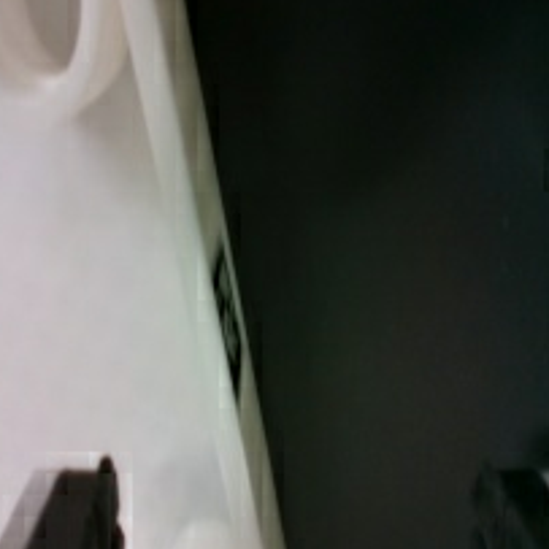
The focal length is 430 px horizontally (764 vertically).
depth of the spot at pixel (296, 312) 0.116 m.
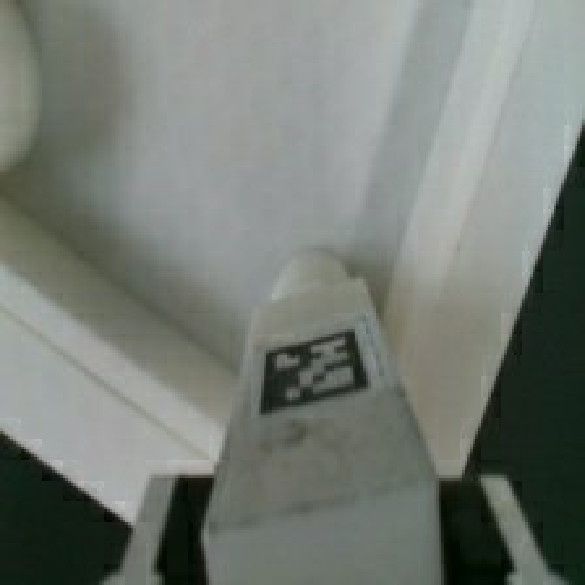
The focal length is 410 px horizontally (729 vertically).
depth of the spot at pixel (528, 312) 0.144 m.
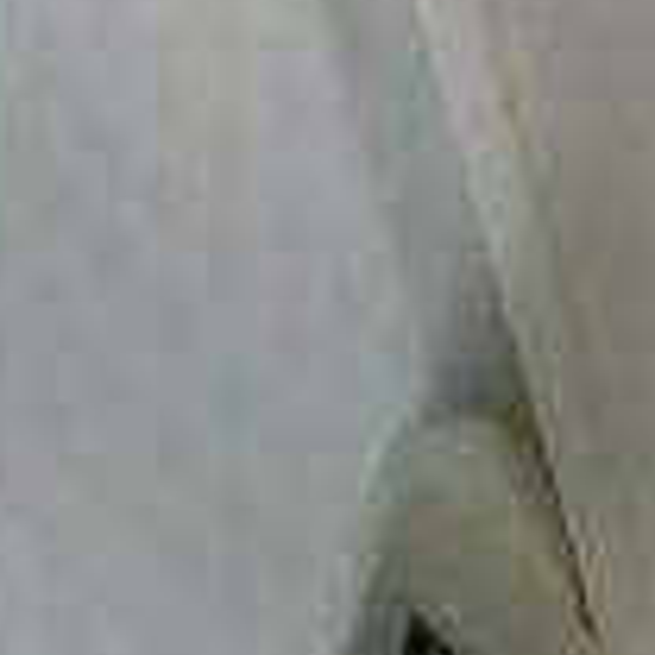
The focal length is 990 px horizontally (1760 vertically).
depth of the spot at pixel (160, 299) 0.151 m.
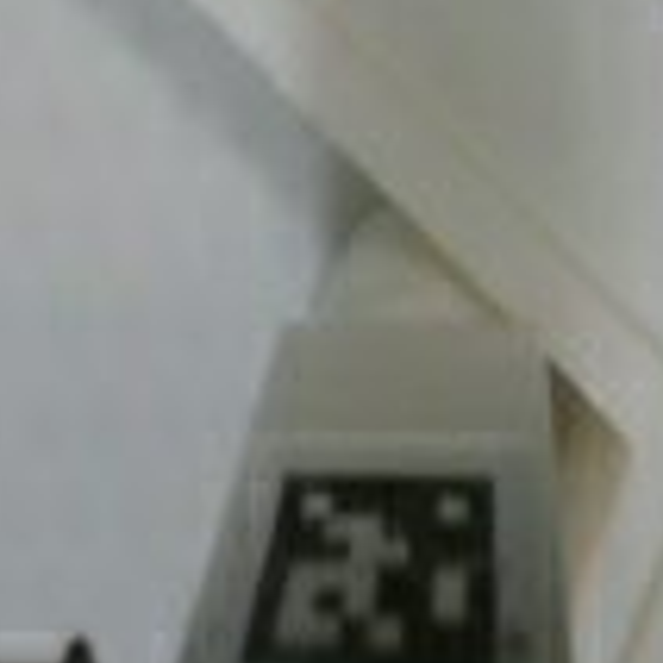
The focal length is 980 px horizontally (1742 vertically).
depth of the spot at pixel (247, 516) 0.088 m.
